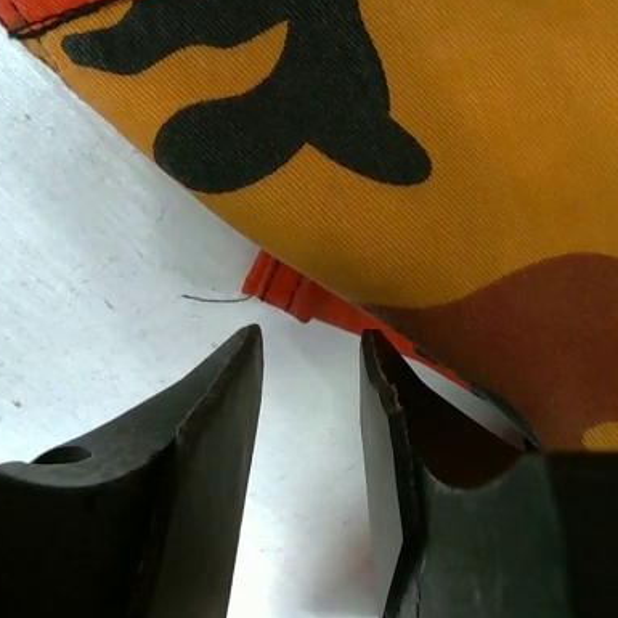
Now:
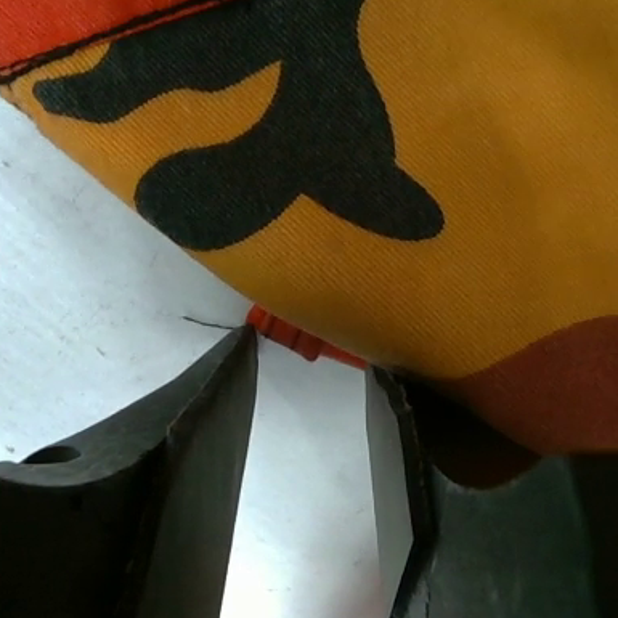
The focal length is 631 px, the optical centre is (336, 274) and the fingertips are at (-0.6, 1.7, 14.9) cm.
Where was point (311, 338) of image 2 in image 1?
[309, 285]
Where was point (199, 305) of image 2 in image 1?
[204, 261]
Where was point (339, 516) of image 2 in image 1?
[330, 473]
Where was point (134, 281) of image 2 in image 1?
[142, 234]
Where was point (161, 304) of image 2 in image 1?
[167, 257]
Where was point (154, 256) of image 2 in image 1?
[164, 209]
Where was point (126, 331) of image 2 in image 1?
[133, 284]
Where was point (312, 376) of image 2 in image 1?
[304, 332]
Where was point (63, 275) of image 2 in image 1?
[76, 227]
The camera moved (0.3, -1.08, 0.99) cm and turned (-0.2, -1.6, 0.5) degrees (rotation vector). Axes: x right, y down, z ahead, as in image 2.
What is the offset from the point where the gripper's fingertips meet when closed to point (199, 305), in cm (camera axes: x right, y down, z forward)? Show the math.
Match in image 1: (204, 261)
Lens distortion: small
With the camera's turn undone = (204, 261) rotated by (0.2, 1.6, -0.5) degrees = (222, 260)
Parallax in y = 260 - 305 = -45 px
Pixels from centre = 260 - 274 = -14 px
Depth = (focal length · move down - pixels from centre · move ahead) / parallax = (631 · (-1.08) - (-14) · 0.99) / (-45) = (-681.48 - (-13.86)) / (-45) = -667.62 / (-45) = 14.8 cm
Right of the camera = (x - centre x) · depth / focal length = (199 - 336) · 14.8 / 631 = -3.2 cm
Down from the camera = (y - centre y) · depth / focal length = (305 - 274) · 14.8 / 631 = 0.7 cm
From the fingertips = (right, down, depth) - fingertips = (-3.2, 0.7, 14.8) - (-0.6, 1.7, 14.9) = (-2.6, -1.0, -0.1) cm
Would the fingertips close on that exact spot? maybe
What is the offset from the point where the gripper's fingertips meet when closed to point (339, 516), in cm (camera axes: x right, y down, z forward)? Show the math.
Match in image 1: (330, 473)
Lens distortion: small
With the camera's turn undone = (330, 473) rotated by (0.2, 1.6, -0.5) degrees = (349, 471)
Parallax in y = 471 - 516 = -45 px
Pixels from centre = 471 - 274 = 197 px
Depth = (focal length · move down - pixels from centre · move ahead) / parallax = (631 · (-1.08) - 197 · 0.99) / (-45) = (-681.48 - 195.03) / (-45) = -876.51 / (-45) = 19.5 cm
Right of the camera = (x - centre x) · depth / focal length = (339 - 336) · 19.5 / 631 = 0.1 cm
Down from the camera = (y - centre y) · depth / focal length = (516 - 274) · 19.5 / 631 = 7.5 cm
From the fingertips = (right, down, depth) - fingertips = (0.1, 7.5, 19.5) - (-0.6, 1.7, 14.9) = (0.7, 5.8, 4.6) cm
Would the fingertips close on that exact spot? no
